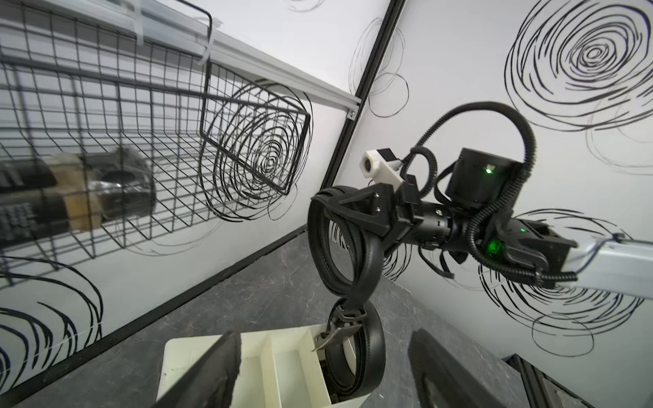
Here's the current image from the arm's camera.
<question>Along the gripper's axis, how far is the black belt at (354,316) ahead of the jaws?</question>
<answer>17.5 cm</answer>
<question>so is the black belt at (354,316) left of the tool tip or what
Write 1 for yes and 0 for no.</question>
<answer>0</answer>
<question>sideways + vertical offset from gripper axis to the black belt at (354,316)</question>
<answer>4.6 cm to the right, then 20.8 cm down</answer>
